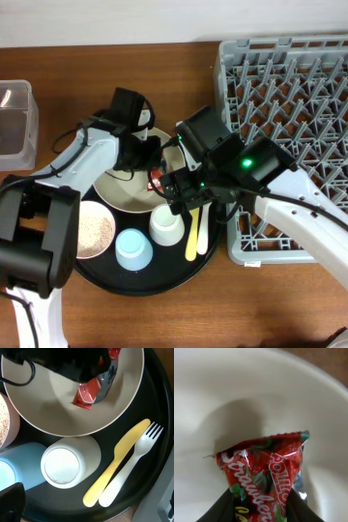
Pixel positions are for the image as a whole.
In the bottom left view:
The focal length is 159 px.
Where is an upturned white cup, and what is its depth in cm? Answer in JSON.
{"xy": [61, 466], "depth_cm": 19.1}
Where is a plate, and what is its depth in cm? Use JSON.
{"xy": [52, 414], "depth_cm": 26.5}
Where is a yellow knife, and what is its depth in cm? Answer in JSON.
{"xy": [114, 463], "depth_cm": 26.2}
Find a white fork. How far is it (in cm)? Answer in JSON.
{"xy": [134, 461], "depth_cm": 25.4}
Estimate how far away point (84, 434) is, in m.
0.220
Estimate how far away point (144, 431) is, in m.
0.250
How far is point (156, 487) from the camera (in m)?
0.234
